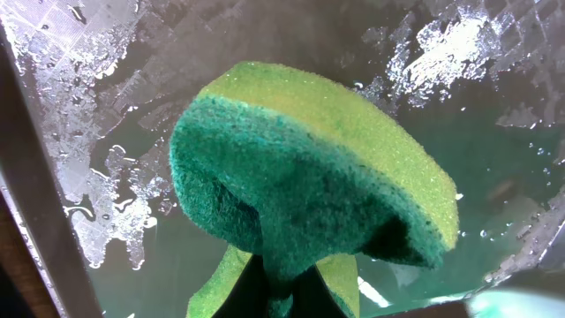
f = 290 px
depth from camera for the spot at pixel (371, 299)
0.243 metres
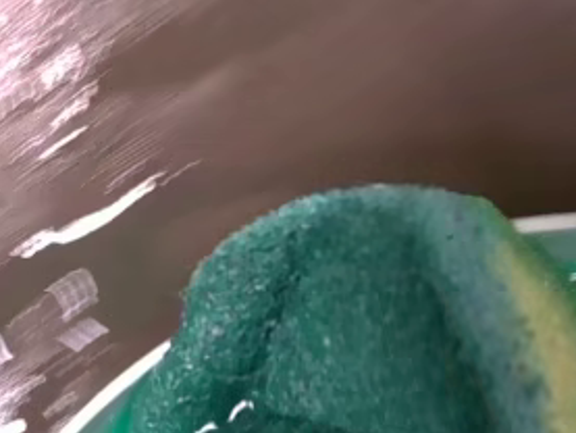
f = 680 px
depth from camera for the spot at pixel (371, 300)
0.079 metres
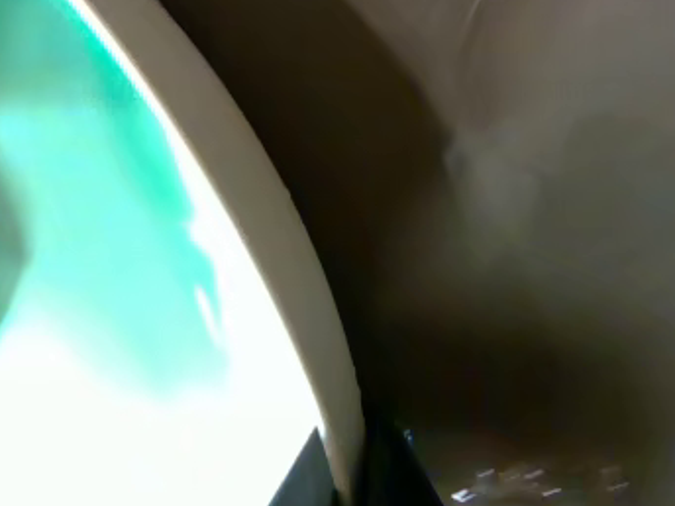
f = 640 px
depth from camera for the spot at pixel (108, 275)
0.112 metres
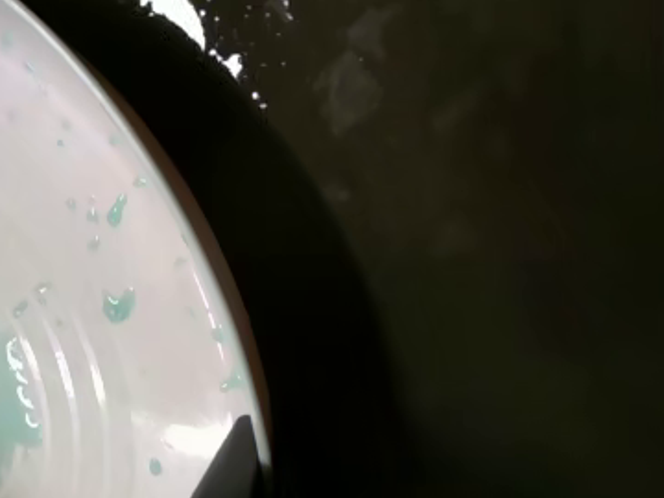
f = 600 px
depth from camera for the spot at pixel (524, 401)
0.090 metres
